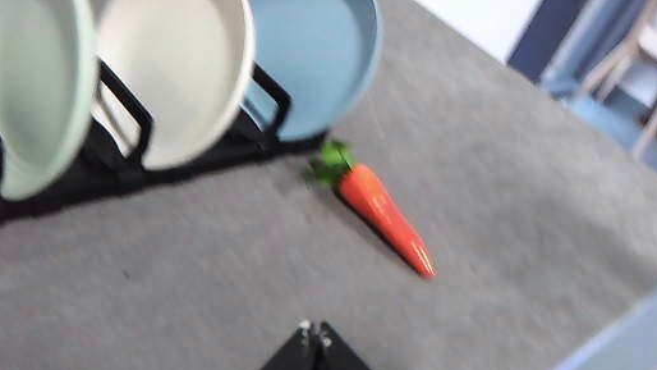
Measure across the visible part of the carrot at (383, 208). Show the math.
Real size ≈ 14.9 cm
Edges: (321, 154), (426, 247)
Size in the image = sqrt((426 - 321)^2 + (247 - 154)^2) = 140 px
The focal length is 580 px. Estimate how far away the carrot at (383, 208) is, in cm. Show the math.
Distance from the camera = focal length * real size / size in the image = 580 * 14.9 / 140 = 61.7 cm
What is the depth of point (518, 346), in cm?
54.5
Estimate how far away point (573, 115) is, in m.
0.999
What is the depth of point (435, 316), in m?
0.539
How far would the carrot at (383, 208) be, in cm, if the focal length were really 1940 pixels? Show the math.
Distance from the camera = focal length * real size / size in the image = 1940 * 14.9 / 140 = 206.5 cm
